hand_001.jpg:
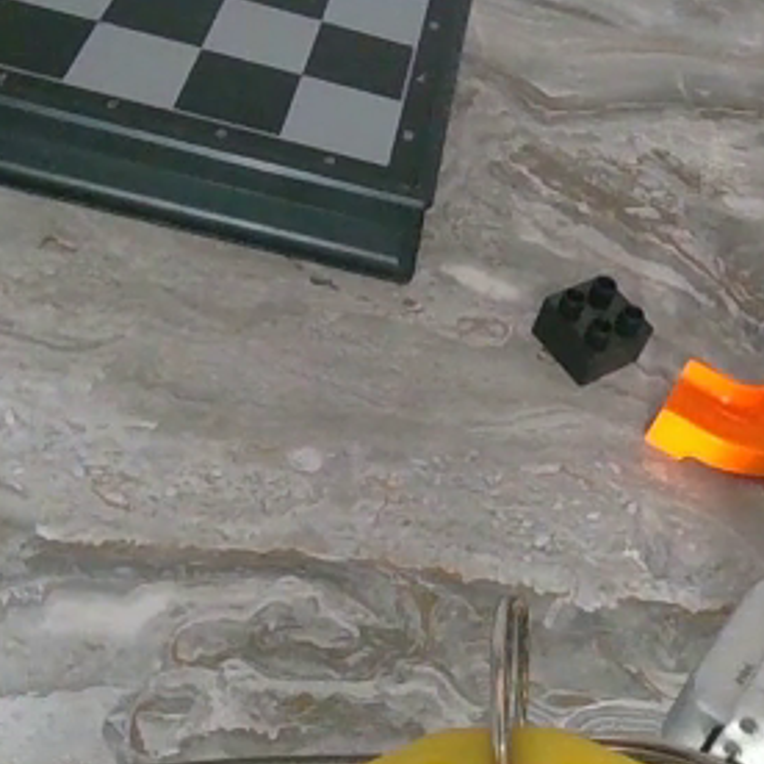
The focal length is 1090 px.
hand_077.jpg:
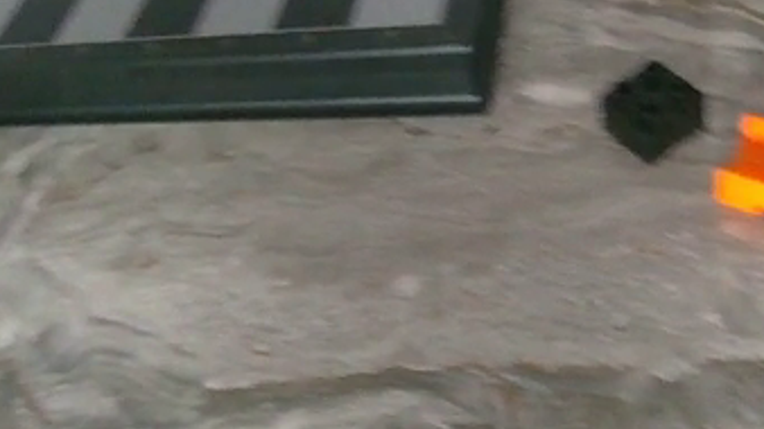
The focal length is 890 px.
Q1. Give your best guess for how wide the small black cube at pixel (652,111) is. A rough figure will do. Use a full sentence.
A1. The small black cube at pixel (652,111) measures 0.04 meters across.

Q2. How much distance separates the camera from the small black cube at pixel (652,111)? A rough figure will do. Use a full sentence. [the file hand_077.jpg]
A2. The z-distance from the camera to the small black cube at pixel (652,111) is 0.36 meters.

